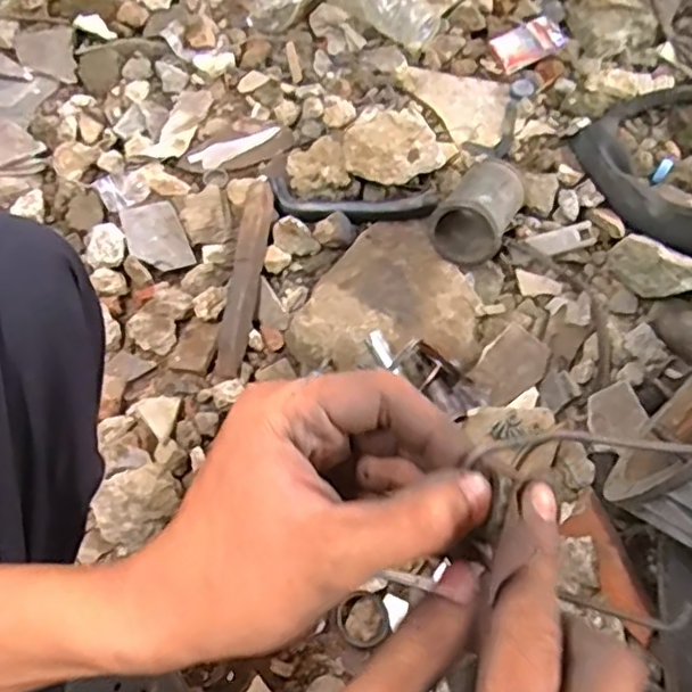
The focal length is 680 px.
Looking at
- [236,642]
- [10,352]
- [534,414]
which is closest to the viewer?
[236,642]

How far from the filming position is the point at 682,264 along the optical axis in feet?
2.394

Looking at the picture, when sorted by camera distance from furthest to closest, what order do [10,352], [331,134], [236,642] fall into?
[331,134] → [10,352] → [236,642]

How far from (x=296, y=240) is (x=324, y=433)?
59.7 cm

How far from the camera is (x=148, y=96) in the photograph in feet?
2.896

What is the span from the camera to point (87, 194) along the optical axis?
0.819 meters

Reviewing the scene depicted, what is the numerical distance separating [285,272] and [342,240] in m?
0.076

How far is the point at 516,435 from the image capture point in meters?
0.706

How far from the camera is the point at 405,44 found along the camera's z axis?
872 mm

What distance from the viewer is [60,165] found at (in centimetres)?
82.5

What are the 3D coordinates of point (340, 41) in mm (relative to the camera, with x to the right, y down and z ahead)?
(-7, -408, 917)

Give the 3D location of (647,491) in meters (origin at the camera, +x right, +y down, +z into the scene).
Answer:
(0.192, 0.093, 0.437)

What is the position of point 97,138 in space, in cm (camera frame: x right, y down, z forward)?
(-30.8, -25.7, 84.5)

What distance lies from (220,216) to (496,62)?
424mm

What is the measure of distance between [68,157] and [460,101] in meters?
0.498

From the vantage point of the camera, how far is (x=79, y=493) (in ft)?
1.211

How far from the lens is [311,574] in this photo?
0.200m

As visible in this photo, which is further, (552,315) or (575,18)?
(575,18)

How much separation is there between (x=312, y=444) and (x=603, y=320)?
2.025ft

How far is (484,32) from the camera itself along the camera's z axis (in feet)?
3.014

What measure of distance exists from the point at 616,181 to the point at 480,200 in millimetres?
190

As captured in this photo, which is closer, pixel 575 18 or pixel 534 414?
pixel 534 414

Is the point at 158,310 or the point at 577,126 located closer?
the point at 158,310
